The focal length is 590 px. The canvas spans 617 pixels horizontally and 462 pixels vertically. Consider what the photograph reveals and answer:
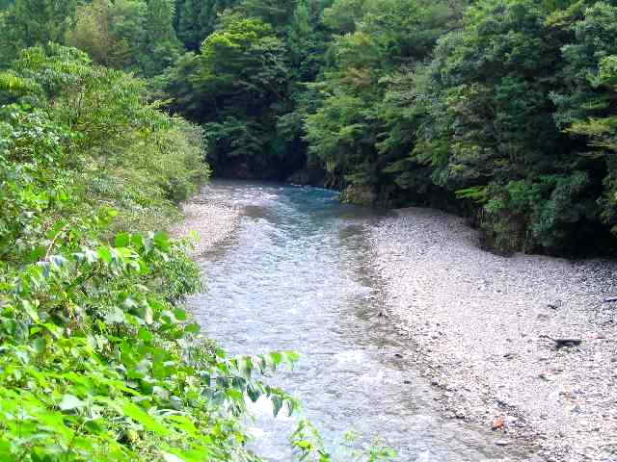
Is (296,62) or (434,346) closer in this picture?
(434,346)

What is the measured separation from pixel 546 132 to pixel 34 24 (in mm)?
41653

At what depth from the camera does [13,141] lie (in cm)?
696

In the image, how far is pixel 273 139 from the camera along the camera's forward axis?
149 ft

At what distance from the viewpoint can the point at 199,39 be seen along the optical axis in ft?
187

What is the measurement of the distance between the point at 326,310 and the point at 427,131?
480 inches

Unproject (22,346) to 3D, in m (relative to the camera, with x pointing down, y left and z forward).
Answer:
(0.51, 1.25, 2.56)

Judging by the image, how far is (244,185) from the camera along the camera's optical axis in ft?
135

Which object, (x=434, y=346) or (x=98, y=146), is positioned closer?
(x=434, y=346)

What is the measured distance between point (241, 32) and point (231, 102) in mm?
5388

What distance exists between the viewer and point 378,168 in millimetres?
30234

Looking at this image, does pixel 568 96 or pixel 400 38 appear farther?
pixel 400 38

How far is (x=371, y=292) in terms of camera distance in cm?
1515

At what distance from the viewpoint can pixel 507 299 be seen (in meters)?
13.8

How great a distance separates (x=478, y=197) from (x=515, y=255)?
15.3 feet

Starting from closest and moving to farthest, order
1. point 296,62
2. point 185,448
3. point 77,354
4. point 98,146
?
point 185,448, point 77,354, point 98,146, point 296,62

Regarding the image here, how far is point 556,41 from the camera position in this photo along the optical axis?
674 inches

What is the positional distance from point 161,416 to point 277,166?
44280mm

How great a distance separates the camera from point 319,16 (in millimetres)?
46344

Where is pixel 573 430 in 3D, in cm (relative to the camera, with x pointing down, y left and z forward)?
(277, -367, 814)

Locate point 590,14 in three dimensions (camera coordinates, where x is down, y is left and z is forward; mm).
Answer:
(-5540, -7218, 15023)

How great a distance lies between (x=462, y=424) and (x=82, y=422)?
293 inches

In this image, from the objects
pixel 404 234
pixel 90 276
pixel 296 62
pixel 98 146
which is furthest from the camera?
pixel 296 62
